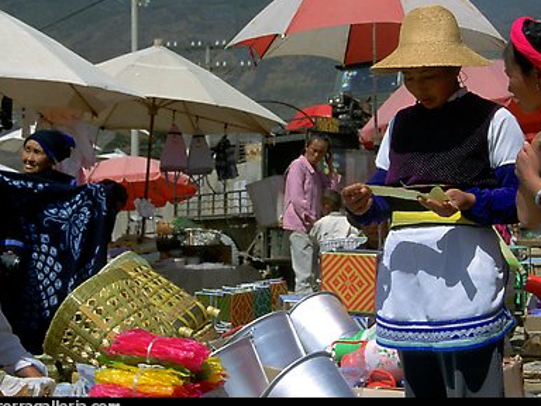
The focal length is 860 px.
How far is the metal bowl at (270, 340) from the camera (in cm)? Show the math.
Opposite edges: (225, 345), (289, 315)
Actual span ≈ 29.4 cm
Apparent span = √((289 - 225)² + (345 - 315)²) = 71 px
Depth = focal length × actual span / apparent span = 860 × 29.4 / 71 = 356.1 cm
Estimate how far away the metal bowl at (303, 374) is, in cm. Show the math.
Opposite edges: (262, 395), (356, 393)
Actual span ≈ 30.0 cm
Apparent span = √((356 - 262)² + (395 - 393)²) = 94 px
Depth = focal length × actual span / apparent span = 860 × 30.0 / 94 = 274.5 cm
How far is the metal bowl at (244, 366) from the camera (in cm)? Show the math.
Opposite edges: (239, 338), (259, 397)
Actual span ≈ 24.1 cm
Apparent span = √((259 - 239)² + (397 - 338)²) = 62 px
Depth = focal length × actual span / apparent span = 860 × 24.1 / 62 = 334.3 cm
